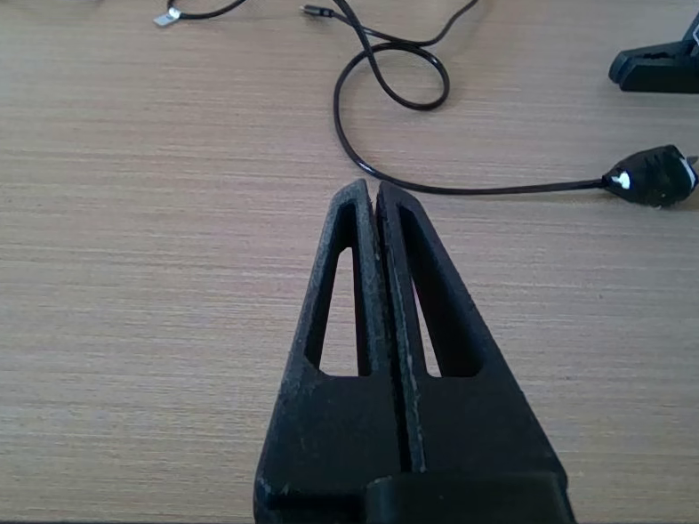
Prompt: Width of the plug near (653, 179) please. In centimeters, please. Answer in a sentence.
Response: The plug near (653, 179) measures 3.1 centimeters across.

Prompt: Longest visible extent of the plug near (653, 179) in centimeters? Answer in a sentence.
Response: At its longest, the plug near (653, 179) measures roughly 4.5 centimeters.

